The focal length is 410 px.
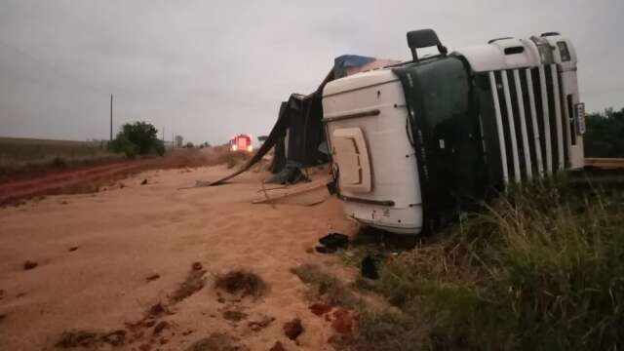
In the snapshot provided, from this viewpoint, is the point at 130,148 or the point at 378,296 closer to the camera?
the point at 378,296

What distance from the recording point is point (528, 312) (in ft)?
6.52

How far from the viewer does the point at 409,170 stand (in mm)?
3348

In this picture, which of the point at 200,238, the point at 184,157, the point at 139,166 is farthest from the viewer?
the point at 184,157

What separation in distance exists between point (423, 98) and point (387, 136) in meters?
0.41

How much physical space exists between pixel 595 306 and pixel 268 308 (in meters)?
1.88

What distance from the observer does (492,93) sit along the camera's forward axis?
3451 millimetres

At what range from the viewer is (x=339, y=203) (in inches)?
235

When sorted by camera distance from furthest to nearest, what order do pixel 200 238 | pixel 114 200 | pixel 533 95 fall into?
pixel 114 200 > pixel 200 238 > pixel 533 95

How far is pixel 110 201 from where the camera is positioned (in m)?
7.86

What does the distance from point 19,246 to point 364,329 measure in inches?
163

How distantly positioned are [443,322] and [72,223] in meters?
5.19

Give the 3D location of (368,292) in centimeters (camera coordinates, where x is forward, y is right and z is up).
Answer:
(300, 41, -85)

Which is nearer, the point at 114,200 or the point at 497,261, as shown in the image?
the point at 497,261

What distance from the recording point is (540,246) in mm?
2221

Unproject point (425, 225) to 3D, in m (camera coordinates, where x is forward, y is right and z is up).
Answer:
(3.42, 0.95, -0.42)

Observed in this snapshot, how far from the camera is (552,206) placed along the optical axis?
321cm

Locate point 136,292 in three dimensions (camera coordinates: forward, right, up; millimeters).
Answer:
(3102, -1330, -888)

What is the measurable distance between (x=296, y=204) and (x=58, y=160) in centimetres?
2298

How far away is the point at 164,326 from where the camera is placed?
252 centimetres

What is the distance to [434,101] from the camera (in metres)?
3.37

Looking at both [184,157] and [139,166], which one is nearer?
[139,166]

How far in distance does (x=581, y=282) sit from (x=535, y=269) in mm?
202
